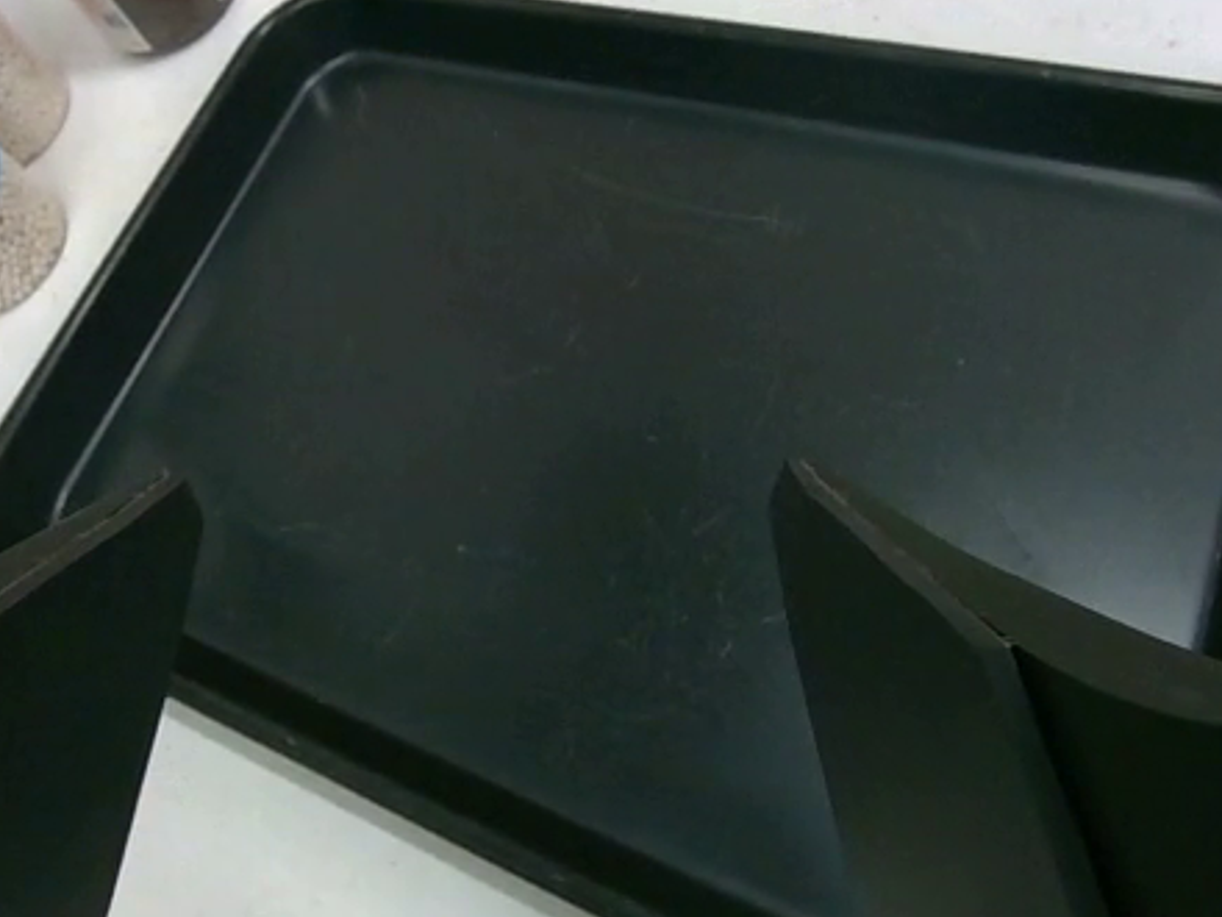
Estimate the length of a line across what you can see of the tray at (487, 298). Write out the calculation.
True size ≈ 23.9 cm
Edges: (493, 857), (904, 49)
Size in pixels = √((904 - 493)² + (857 - 49)²) = 907 px
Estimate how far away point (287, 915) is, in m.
0.270
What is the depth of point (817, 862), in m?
0.242
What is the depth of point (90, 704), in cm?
11.2
